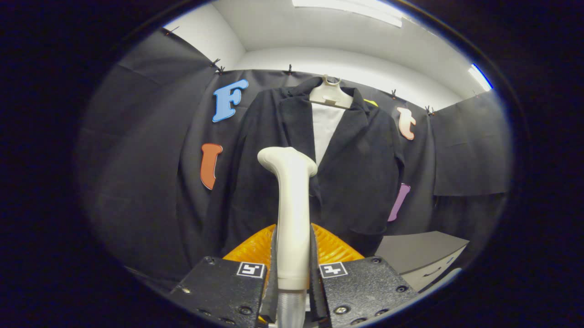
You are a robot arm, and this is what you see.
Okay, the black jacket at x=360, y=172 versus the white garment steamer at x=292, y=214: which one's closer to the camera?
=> The white garment steamer.
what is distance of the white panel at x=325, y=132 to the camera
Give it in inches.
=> 12.4 inches.
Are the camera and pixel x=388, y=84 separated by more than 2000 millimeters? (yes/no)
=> No.
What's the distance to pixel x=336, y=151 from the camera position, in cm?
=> 29.2 centimeters.
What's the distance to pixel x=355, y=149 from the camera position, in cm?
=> 30.4 centimeters.
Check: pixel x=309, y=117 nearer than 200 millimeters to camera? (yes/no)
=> No.
